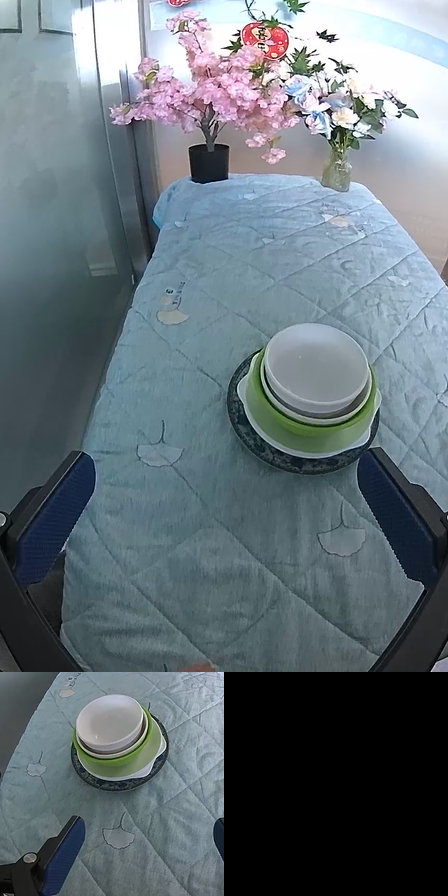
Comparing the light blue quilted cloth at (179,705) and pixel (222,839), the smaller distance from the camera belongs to pixel (222,839).
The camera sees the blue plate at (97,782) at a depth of 31.9 cm.
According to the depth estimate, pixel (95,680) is 44.5 cm from the camera.
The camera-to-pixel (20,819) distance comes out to 33.1 cm.
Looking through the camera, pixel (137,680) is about 41.7 cm away.
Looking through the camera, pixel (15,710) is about 88.0 cm away.
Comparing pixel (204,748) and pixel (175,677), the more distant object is pixel (175,677).
